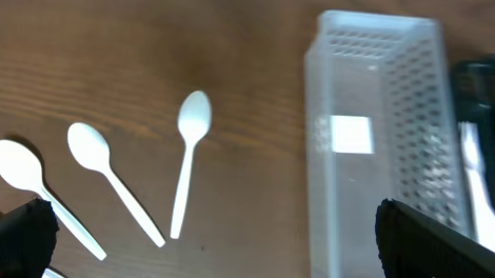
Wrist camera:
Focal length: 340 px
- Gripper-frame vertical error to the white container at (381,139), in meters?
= down: 0.158
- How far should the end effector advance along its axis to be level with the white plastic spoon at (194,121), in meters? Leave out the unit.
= 0.279
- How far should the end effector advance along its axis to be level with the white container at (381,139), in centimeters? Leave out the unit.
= 28.3
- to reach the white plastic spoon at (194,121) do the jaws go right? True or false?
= false
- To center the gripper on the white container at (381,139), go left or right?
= right
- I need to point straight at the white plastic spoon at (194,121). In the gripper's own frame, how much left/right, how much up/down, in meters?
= left: 0.021 and down: 0.131
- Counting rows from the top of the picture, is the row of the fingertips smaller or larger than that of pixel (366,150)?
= larger
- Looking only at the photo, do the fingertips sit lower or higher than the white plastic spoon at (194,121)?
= lower
